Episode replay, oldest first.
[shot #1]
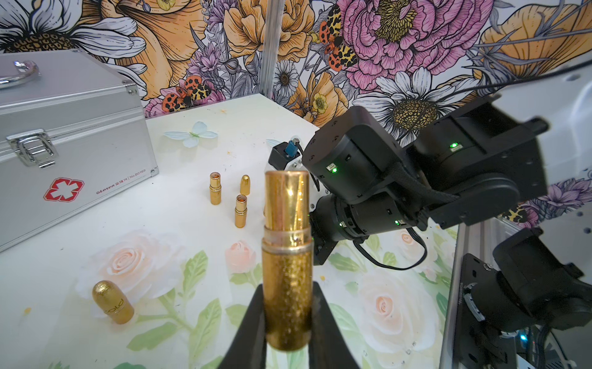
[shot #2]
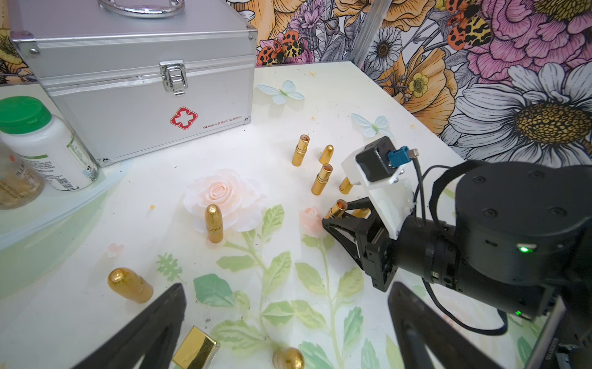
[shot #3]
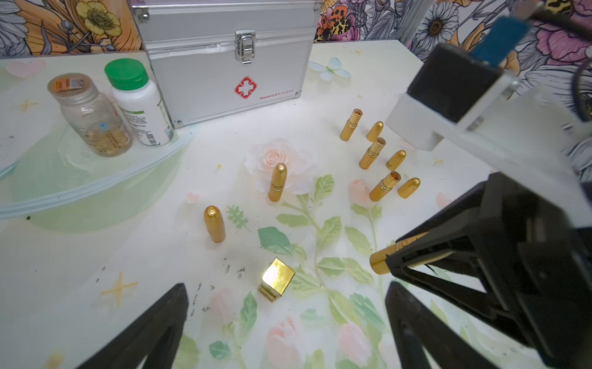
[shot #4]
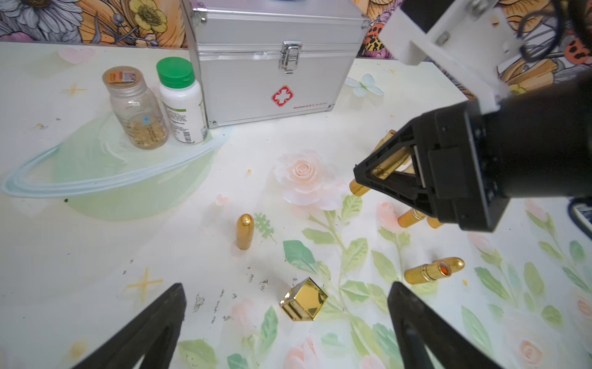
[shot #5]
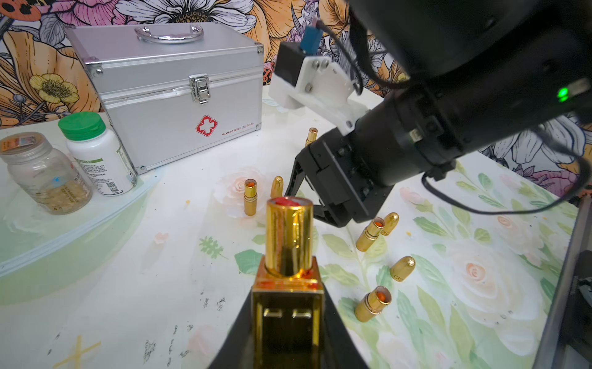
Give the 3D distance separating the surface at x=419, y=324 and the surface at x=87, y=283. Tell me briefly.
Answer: It comes to 38.6 cm.
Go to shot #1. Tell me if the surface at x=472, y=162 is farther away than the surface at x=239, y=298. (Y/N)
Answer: N
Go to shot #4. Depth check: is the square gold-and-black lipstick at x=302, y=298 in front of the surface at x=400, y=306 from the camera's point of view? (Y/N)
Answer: N
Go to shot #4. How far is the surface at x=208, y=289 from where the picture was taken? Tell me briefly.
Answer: About 23.4 cm from the camera.
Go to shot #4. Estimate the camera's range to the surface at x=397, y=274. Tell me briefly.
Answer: 28.6 cm or so.
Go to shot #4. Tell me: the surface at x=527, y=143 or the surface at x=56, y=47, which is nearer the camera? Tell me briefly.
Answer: Closer: the surface at x=527, y=143
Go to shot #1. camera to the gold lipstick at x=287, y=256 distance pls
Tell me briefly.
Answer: Somewhere near 7.0 cm.
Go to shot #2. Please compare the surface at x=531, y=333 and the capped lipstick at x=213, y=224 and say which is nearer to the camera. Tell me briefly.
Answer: It's the capped lipstick at x=213, y=224.
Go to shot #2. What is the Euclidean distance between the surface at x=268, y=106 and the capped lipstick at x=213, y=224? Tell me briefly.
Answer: approx 31.9 cm
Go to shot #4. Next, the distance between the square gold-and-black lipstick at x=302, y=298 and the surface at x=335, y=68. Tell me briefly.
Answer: Roughly 33.3 cm.
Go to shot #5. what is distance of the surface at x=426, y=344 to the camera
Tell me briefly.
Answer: About 23.5 cm from the camera.
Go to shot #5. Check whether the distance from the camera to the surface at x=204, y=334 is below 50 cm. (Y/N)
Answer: Y
